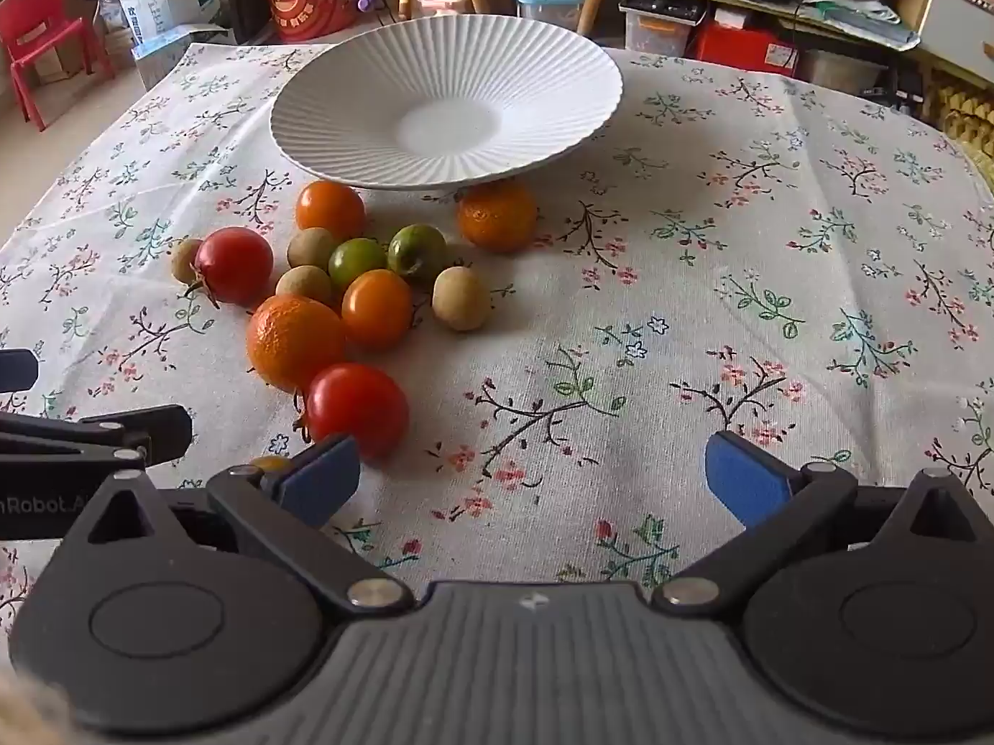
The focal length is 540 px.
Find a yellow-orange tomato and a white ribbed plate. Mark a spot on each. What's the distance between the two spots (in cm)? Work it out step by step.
Yellow-orange tomato: at (378, 302), depth ≈ 21.1 cm
White ribbed plate: at (446, 100), depth ≈ 33.5 cm
Difference across the image ≈ 13.7 cm
Depth difference = 33.5 - 21.1 = 12.4 cm
Total distance = √(difference across the image² + depth difference²) = √(13.7² + 12.4²) = 18.5 cm
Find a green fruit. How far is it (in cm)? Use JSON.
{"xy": [354, 256], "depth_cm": 23.0}
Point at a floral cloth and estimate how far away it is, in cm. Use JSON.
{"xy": [778, 260], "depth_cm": 25.1}
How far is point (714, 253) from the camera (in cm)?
25.4
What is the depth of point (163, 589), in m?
0.046
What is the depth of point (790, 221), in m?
0.268
